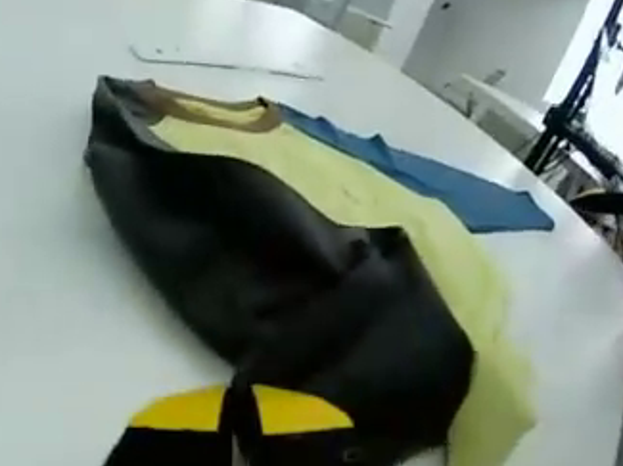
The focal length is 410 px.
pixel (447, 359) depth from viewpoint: 6.0 in.
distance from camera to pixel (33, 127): 8.9 in.
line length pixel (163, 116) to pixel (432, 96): 30.1 in.
